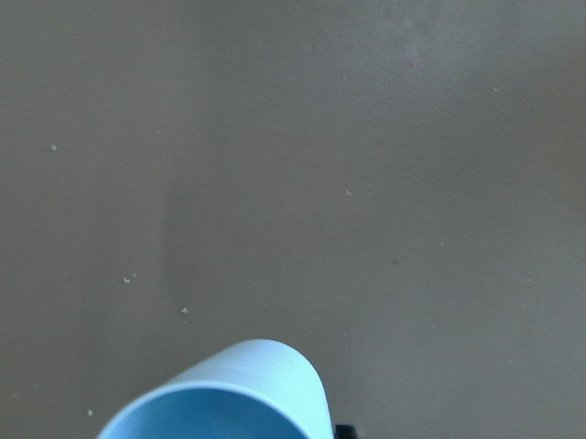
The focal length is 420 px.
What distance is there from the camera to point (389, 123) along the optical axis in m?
0.223

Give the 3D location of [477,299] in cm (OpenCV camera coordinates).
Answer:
(9.5, 4.2, 22.0)

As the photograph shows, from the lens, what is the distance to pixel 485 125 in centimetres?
21.9

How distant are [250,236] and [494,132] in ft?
0.456

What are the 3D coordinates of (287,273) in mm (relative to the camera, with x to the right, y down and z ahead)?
(-3, 29, 227)

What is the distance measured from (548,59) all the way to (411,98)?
7.2 cm

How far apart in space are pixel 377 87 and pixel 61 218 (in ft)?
0.613

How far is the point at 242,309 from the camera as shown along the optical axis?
228mm

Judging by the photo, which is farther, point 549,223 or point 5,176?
point 5,176

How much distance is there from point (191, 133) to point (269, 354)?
0.123 metres

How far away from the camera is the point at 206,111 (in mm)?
230

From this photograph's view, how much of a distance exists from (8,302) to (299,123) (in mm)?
191

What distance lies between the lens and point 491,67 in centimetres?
21.9

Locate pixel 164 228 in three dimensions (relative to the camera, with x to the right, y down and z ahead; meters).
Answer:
(-0.071, 0.006, 0.231)

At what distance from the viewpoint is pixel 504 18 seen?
21.9 cm

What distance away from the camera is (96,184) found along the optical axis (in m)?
0.234

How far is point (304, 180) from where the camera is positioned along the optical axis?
8.90 inches

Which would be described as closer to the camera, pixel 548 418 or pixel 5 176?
pixel 548 418

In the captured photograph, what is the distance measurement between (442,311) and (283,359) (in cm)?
8.8

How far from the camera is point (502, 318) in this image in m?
0.219
